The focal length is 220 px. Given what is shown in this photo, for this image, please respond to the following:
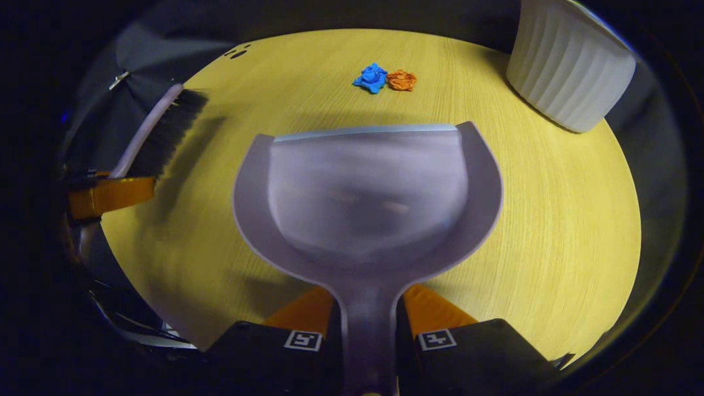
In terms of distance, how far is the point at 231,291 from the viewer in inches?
5.92

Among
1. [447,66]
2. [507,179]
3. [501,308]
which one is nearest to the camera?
[501,308]

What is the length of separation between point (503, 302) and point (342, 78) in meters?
0.345

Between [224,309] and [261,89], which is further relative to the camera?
[261,89]

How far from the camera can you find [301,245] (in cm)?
16.1

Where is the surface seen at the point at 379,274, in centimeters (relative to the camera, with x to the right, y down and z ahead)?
(1.8, 6.1, 13.7)

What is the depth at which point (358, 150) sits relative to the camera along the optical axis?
18.4 centimetres

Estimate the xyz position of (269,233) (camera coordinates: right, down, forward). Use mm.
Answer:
(-64, 32, 153)

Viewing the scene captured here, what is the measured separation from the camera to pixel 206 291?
0.496 feet

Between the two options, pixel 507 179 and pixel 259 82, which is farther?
pixel 259 82

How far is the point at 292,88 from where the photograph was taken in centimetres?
25.8

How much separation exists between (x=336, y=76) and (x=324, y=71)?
30mm

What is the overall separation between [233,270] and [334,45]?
45.1 centimetres

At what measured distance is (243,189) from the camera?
156 millimetres

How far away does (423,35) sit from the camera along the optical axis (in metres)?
0.318

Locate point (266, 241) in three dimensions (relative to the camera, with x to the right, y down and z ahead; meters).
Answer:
(-0.062, 0.036, 0.142)

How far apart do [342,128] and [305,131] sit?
4.1cm

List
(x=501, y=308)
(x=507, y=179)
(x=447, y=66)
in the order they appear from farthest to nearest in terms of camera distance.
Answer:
(x=447, y=66) > (x=507, y=179) > (x=501, y=308)

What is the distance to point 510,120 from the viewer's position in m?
0.192

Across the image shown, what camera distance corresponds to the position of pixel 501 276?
0.127m

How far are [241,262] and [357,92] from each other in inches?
9.89

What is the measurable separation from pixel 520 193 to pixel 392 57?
0.996 ft
